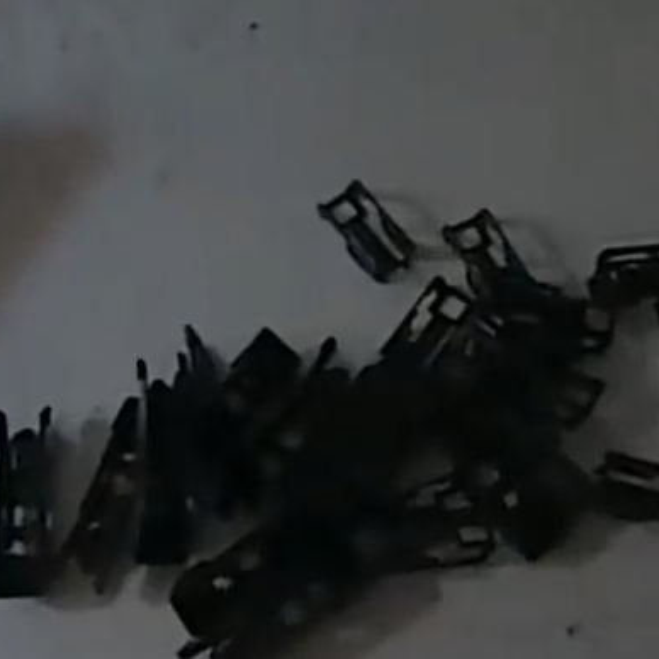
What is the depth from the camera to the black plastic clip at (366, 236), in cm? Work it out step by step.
Opposite edges: (341, 192), (406, 267)
True size across the line of sight: about 3.8 cm
Size in pixels = sqrt((406 - 341)^2 + (267 - 192)^2) = 99 px
Focal length: about 1190 px
Depth = focal length * true size / size in pixels = 1190 * 3.8 / 99 = 45.7 cm
